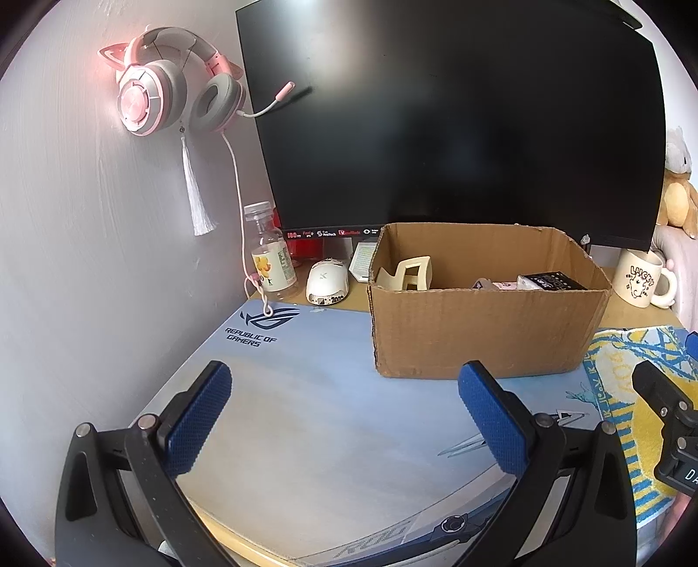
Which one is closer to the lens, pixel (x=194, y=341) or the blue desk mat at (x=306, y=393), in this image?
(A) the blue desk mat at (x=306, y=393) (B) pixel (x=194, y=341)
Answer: A
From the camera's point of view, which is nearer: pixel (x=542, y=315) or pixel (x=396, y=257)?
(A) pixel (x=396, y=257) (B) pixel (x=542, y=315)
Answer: B
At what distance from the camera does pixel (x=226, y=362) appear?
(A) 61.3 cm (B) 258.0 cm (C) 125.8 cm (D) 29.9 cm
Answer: D
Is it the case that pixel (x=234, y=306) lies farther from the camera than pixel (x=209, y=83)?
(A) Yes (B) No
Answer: A
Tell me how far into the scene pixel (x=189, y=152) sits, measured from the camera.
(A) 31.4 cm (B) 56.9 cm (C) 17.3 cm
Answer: A
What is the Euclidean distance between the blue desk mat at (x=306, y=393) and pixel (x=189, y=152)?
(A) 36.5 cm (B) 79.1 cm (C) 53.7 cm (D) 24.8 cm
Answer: A
